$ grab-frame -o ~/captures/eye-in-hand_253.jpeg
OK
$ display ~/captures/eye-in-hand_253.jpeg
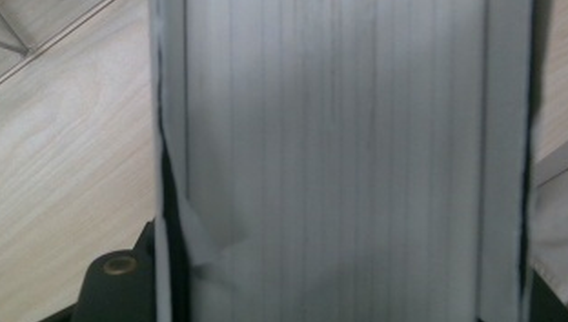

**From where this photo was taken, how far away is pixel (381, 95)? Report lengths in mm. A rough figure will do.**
66

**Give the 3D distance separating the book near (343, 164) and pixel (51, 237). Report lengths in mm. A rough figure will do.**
268

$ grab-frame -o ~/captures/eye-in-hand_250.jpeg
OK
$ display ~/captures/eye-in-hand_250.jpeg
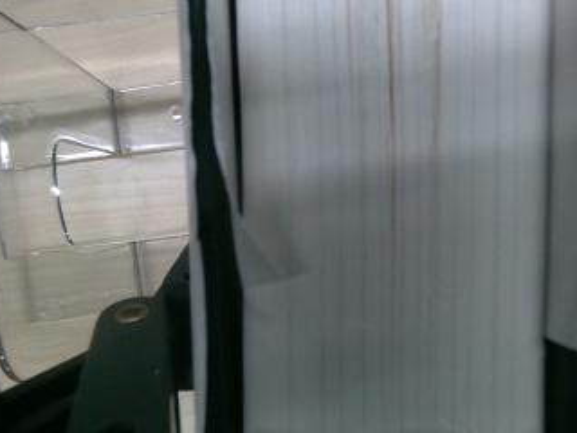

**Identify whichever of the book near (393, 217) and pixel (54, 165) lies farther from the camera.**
pixel (54, 165)

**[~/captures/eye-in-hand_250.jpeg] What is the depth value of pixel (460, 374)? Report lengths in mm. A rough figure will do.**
66

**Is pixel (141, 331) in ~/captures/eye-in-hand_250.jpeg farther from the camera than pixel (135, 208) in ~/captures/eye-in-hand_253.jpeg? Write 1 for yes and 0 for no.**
0

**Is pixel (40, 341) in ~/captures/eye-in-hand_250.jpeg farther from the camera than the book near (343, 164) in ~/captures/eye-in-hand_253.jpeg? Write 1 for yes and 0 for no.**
1

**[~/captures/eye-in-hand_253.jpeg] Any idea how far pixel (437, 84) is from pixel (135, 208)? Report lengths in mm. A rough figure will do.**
247

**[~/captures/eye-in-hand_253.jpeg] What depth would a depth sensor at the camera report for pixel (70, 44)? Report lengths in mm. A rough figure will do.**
250

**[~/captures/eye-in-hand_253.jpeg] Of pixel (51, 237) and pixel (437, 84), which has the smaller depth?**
pixel (437, 84)

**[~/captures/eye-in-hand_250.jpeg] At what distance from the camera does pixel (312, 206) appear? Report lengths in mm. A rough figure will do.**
65

